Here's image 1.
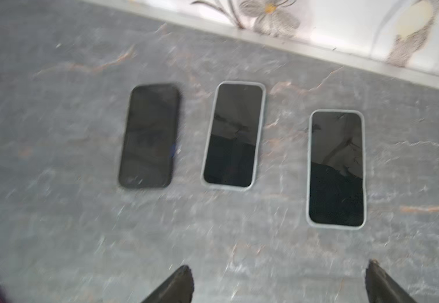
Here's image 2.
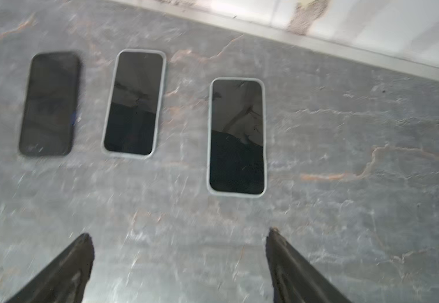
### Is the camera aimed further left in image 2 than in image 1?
No

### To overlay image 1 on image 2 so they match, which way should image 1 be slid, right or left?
Left

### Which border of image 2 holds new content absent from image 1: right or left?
Right

